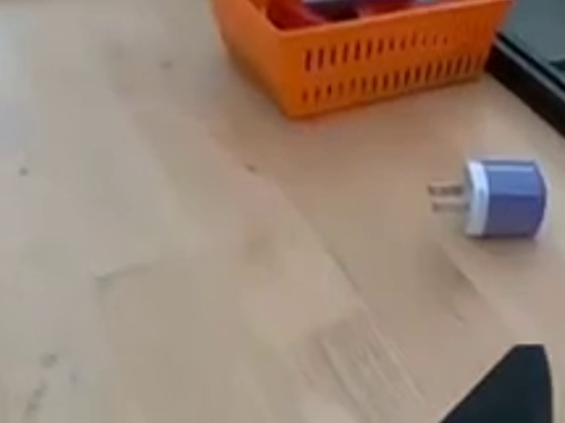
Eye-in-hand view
camera depth of the spot at (x=88, y=337) = 34.5 centimeters.
camera depth of the spot at (x=135, y=334) = 34.4 centimeters.
the spot at (x=22, y=229) distance to camera = 39.6 centimeters.
the spot at (x=492, y=56) camera depth = 50.7 centimeters.
deeper of the spot at (x=27, y=64) and the spot at (x=542, y=258) = The spot at (x=27, y=64).
